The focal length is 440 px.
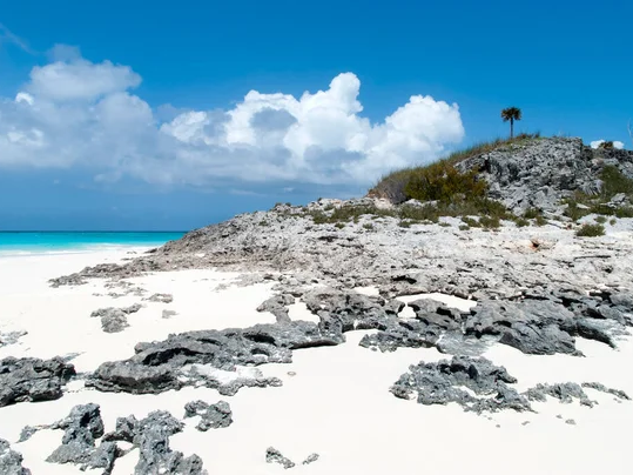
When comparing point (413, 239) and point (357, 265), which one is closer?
point (357, 265)

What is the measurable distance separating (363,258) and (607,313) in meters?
7.85

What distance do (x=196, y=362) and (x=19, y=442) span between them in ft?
7.49

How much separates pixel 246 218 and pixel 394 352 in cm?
1873

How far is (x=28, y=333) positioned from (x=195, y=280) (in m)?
5.77

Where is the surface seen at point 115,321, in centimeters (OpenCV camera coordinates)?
(-376, 157, 838)

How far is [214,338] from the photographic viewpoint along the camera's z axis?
6.93 meters

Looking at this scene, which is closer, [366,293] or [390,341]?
[390,341]

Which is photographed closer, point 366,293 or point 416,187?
point 366,293

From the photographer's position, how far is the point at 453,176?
1152 inches

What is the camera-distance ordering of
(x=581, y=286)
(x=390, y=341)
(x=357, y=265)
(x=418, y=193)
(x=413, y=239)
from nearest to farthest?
1. (x=390, y=341)
2. (x=581, y=286)
3. (x=357, y=265)
4. (x=413, y=239)
5. (x=418, y=193)

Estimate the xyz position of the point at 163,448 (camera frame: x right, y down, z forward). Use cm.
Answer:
(-137, 190, 402)

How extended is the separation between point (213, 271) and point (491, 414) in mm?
11994

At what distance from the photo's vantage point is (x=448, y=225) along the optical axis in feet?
65.9

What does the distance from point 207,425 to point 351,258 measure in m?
11.6

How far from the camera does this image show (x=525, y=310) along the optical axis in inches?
345

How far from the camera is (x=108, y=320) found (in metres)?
8.41

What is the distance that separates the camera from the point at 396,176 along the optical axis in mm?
35892

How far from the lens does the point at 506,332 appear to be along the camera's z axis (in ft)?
24.1

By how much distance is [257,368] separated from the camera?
243 inches

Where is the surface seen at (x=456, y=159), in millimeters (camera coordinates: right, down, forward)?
(12538, -7004, 39412)

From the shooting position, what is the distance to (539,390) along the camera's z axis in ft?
17.4

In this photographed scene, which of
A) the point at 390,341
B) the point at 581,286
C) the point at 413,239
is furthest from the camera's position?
the point at 413,239
